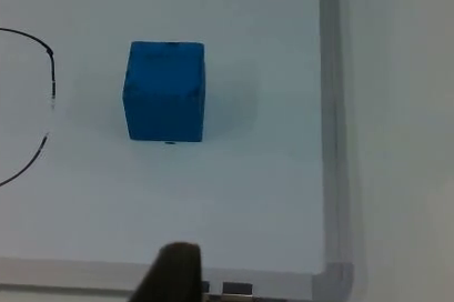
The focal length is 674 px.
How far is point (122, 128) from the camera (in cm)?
47.6
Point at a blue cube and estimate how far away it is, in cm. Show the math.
Position in the image: (166, 92)
Endpoints: (162, 141), (165, 42)
Size in the image = sqrt((165 - 162)**2 + (141 - 42)**2) = 99 px
Real size ~ 6.8 cm
Depth = focal length * real size / size in the image = 674 * 6.8 / 99 = 46.3 cm
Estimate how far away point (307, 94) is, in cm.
49.1
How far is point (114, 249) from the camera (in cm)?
41.7
